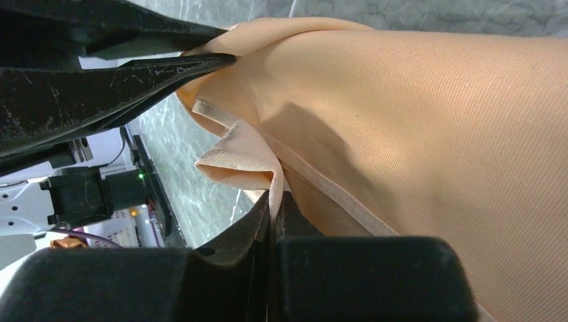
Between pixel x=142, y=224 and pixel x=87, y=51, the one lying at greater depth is pixel x=142, y=224.
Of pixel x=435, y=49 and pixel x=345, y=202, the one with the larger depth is pixel x=345, y=202.
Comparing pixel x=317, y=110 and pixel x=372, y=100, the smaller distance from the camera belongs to pixel x=372, y=100.
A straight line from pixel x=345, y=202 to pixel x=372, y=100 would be 44 millimetres long.
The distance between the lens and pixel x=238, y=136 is 133 millimetres.
